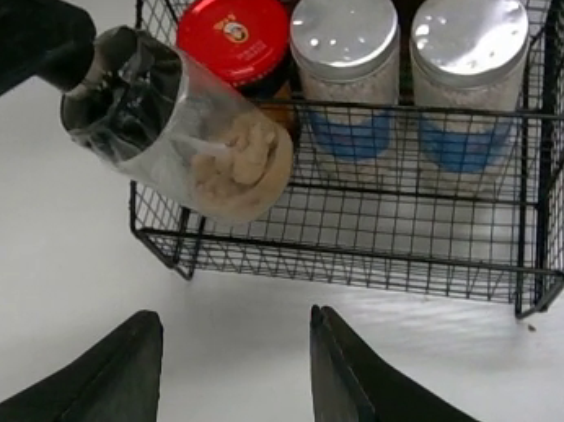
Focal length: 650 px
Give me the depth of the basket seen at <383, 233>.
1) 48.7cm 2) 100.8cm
1
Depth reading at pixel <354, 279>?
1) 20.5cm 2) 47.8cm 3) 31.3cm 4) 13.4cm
2
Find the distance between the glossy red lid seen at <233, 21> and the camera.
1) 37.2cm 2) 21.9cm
1
